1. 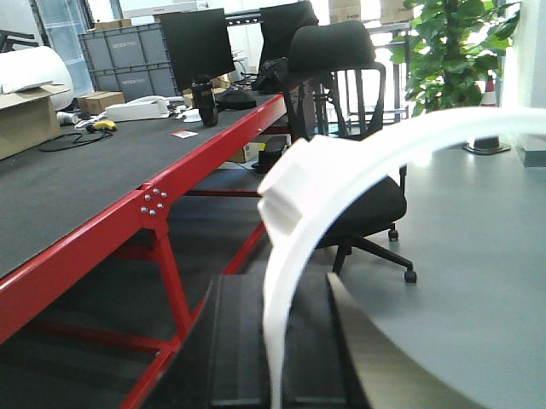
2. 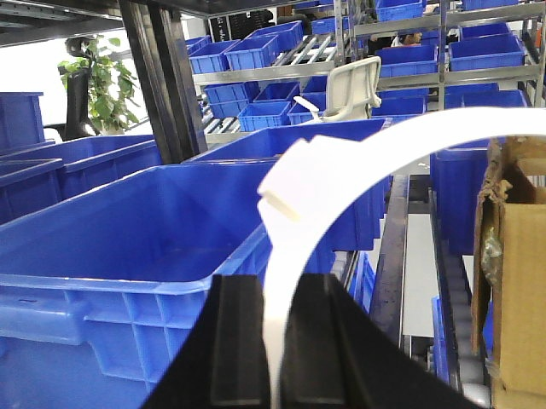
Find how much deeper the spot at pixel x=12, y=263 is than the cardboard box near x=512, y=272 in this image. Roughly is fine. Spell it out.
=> Twenty centimetres.
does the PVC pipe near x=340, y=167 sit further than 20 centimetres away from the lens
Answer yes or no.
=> No.
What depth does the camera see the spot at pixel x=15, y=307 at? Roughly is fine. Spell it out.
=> Twenty-nine centimetres.
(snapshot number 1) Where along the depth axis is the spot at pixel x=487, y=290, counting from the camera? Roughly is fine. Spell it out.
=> One hundred sixty-six centimetres.
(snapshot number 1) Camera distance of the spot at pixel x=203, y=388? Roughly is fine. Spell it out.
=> Seven centimetres.
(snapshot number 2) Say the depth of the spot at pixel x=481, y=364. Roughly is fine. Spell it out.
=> Thirty-nine centimetres.
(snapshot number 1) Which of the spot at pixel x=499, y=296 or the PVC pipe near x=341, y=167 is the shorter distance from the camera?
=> The PVC pipe near x=341, y=167.
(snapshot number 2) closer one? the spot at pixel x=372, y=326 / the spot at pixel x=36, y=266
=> The spot at pixel x=372, y=326.
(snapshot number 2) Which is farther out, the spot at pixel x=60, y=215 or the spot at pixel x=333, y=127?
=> The spot at pixel x=333, y=127.
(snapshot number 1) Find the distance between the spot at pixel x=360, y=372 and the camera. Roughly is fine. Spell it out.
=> Seven centimetres.
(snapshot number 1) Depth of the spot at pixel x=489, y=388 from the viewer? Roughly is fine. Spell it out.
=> One hundred twenty-eight centimetres.
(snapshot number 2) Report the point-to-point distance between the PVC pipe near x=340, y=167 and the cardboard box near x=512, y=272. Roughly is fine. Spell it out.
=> Twenty-two centimetres.
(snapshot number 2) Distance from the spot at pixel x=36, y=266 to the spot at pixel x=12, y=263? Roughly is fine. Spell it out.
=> Three centimetres.
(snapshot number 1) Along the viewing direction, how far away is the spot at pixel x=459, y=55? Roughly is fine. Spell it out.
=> Two hundred sixty-nine centimetres.
